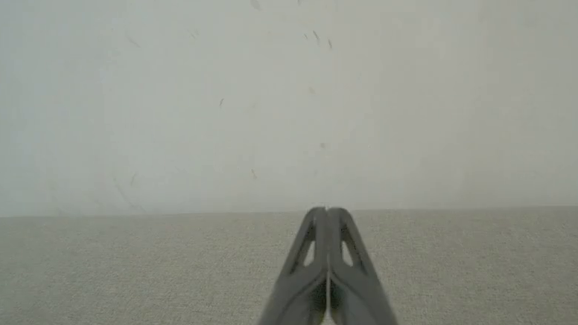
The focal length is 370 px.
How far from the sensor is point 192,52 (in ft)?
1.817

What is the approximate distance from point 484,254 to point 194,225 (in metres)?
0.331

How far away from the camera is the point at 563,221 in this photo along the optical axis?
14.59 inches

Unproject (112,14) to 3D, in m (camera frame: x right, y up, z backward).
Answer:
(-0.252, 0.213, -0.556)

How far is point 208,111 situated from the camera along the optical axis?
59.3 cm

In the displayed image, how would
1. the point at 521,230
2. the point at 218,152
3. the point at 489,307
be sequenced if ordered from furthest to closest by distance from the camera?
1. the point at 218,152
2. the point at 521,230
3. the point at 489,307

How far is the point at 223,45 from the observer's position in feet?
1.767

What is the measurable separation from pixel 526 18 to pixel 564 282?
1.071 feet

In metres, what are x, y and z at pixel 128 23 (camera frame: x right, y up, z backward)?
(-0.231, 0.201, -0.557)

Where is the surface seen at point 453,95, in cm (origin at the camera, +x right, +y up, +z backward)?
(22.8, 9.4, -49.2)

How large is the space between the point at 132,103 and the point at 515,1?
57.0cm

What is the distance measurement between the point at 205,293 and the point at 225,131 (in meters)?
0.315

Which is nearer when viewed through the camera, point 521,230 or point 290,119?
point 521,230

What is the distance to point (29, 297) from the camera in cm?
36.7

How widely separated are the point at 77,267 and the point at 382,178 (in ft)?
1.366

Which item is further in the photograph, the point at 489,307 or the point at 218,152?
the point at 218,152

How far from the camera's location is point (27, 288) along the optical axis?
38.0cm

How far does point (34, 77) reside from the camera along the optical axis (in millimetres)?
640

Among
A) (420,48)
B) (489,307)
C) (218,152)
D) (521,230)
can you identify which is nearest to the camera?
(489,307)

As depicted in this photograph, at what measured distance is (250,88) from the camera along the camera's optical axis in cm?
55.7

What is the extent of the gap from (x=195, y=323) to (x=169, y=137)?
1.283ft

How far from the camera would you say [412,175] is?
1.829ft

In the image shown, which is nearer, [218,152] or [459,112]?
[459,112]
